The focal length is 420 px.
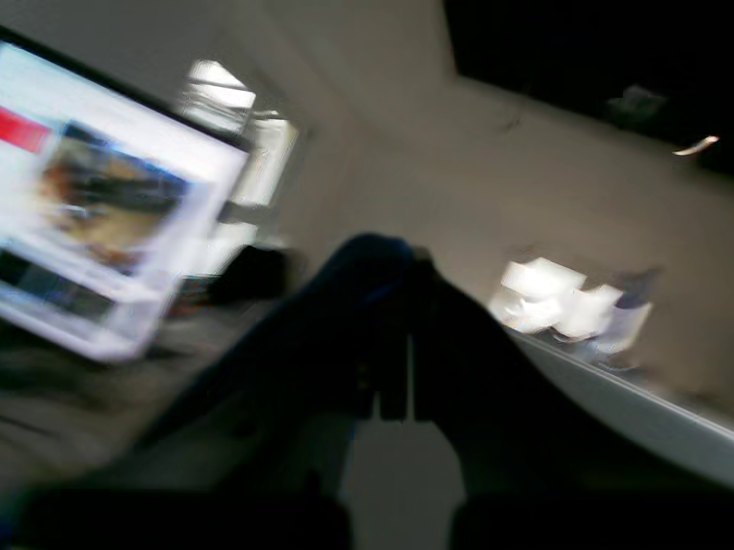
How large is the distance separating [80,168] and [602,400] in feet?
2.84

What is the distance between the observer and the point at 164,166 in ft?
2.32

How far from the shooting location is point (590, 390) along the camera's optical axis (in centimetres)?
55.2

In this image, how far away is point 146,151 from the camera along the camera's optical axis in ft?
2.32

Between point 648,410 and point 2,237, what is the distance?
1.00 meters

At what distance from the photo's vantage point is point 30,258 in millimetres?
713

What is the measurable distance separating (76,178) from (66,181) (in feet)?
0.05

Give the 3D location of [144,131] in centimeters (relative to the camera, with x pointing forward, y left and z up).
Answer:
(70.5, 35.4, 23.0)

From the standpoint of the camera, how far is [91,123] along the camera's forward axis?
705mm

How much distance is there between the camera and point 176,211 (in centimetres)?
71.1

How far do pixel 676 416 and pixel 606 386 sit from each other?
95 mm

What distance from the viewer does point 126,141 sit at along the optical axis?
706 mm

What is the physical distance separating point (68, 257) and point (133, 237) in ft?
0.34

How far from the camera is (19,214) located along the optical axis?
0.71m

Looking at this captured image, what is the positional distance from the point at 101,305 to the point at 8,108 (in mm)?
340

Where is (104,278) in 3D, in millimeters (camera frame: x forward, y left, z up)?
(714, 420, -5)

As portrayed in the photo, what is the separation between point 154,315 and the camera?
0.72 m

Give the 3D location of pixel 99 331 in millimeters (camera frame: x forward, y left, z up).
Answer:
(716, 430, -92)
